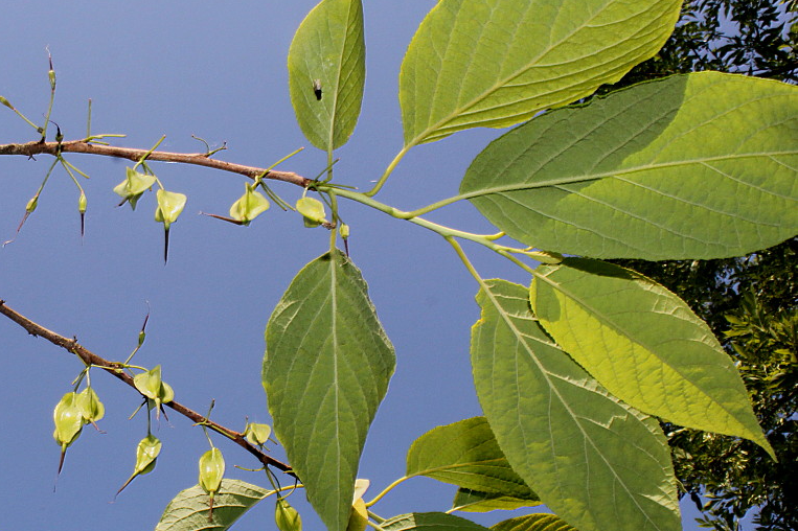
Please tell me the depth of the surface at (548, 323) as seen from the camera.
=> 34.8cm
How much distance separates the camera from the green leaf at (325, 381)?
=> 33.4cm
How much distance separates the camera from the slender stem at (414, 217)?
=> 36.1cm
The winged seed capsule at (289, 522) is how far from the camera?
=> 40.9cm
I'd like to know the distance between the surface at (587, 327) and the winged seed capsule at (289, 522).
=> 14.6cm
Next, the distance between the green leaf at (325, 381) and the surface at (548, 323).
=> 8.1cm
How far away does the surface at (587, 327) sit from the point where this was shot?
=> 34.5cm
